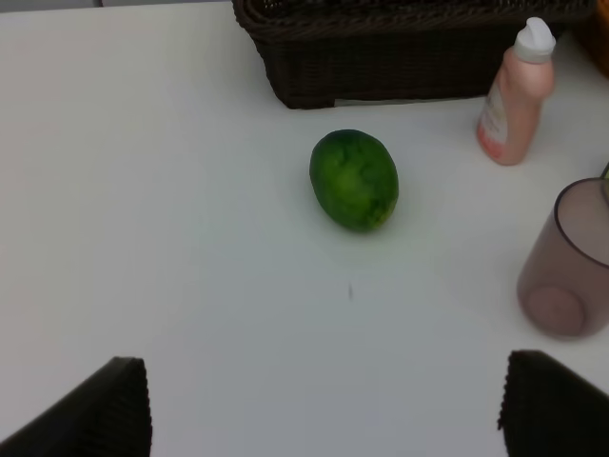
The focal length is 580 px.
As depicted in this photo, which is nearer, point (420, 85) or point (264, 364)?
point (264, 364)

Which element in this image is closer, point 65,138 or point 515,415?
point 515,415

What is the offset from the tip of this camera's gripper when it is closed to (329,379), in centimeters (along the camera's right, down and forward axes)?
(1.0, 6.7, 25.7)

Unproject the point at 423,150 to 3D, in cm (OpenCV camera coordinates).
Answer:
(10.0, -7.1, 50.6)

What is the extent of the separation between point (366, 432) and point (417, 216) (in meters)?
0.178

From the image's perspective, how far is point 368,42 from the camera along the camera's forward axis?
46.8cm

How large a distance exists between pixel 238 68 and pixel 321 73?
0.381ft

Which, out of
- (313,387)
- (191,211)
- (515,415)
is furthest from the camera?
(191,211)

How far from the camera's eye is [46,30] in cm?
60.7

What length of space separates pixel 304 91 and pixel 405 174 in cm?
11.7

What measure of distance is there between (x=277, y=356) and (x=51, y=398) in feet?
0.475

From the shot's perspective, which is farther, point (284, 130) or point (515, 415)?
point (284, 130)

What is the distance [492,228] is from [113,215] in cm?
29.9

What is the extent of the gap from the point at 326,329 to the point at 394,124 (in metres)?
0.218

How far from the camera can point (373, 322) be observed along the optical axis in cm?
40.7

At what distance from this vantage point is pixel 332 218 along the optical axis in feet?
1.456

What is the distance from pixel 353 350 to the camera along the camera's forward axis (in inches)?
15.49

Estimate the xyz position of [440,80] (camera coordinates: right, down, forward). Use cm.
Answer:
(11.5, -13.4, 51.3)

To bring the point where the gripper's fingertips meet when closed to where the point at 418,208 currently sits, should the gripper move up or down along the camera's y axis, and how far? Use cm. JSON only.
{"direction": "up", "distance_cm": 4.8}

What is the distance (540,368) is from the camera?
10.8cm

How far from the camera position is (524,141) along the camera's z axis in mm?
471

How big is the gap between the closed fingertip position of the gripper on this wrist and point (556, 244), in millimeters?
261

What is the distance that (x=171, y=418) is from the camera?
1.192 ft

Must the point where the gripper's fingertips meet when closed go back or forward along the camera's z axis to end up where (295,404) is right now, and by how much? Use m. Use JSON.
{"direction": "forward", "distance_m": 0.246}

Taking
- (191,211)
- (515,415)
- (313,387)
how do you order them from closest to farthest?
1. (515,415)
2. (313,387)
3. (191,211)

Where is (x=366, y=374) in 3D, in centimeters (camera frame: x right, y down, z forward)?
(3.8, 9.5, 38.3)

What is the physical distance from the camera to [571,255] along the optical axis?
1.086ft
